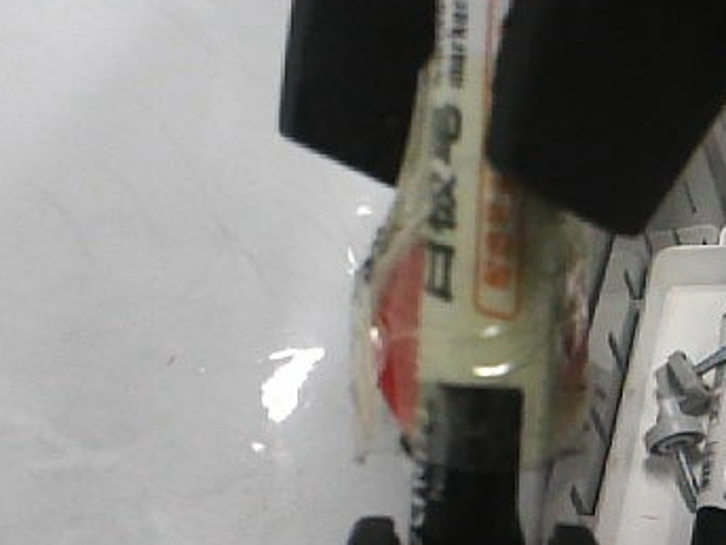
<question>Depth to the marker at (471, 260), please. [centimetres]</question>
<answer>10.9 cm</answer>
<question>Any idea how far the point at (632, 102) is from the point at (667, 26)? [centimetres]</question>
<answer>0.7 cm</answer>
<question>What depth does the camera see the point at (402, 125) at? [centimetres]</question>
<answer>12.5 cm</answer>
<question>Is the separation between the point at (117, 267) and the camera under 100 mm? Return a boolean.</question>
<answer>false</answer>
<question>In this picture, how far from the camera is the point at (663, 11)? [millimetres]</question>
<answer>91 mm</answer>
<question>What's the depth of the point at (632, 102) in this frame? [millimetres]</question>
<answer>94 mm</answer>
